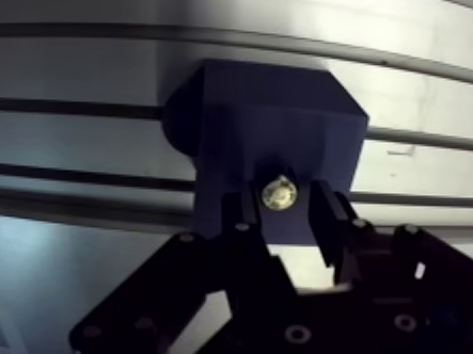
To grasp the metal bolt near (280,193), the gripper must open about 1.6 cm.
